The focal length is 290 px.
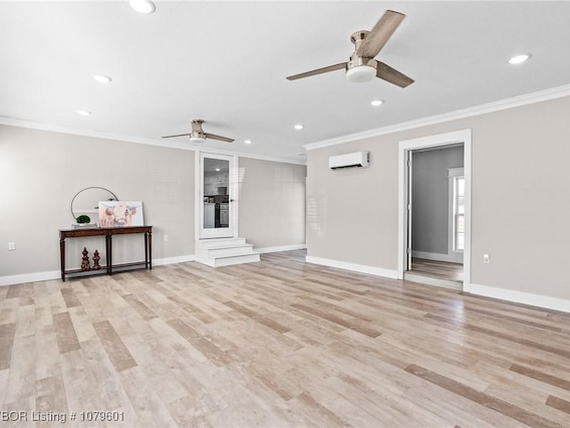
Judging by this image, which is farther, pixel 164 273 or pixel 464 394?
pixel 164 273

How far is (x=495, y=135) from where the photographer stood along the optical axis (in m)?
3.88

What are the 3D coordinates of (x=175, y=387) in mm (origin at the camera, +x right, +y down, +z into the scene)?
(-726, 1147, 1960)

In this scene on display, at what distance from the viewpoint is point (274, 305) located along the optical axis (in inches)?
142

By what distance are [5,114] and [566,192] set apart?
758 centimetres

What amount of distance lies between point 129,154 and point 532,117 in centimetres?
648

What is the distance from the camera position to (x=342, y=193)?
229 inches

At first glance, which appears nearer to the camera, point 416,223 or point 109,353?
point 109,353

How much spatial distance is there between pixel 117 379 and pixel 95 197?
434 centimetres

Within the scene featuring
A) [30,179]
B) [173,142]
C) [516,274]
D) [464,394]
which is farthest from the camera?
[173,142]

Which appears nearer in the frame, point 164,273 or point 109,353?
point 109,353

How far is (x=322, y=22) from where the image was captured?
2.19 meters

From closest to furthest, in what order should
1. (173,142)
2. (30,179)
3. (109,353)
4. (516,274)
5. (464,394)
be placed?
(464,394), (109,353), (516,274), (30,179), (173,142)

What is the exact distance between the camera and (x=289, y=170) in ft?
27.7

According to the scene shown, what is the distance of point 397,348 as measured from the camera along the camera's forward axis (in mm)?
2479

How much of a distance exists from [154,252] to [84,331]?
3.31m

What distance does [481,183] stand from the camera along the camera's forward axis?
13.1 feet

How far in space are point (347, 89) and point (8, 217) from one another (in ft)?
17.7

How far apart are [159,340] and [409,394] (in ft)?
6.88

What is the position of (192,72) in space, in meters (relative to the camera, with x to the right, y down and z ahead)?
(-0.95, -1.44, 3.02)

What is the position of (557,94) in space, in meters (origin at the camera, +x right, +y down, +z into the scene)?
(3.20, -1.39, 3.38)

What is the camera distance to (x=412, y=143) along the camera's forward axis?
4.74 metres

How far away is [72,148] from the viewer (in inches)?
205
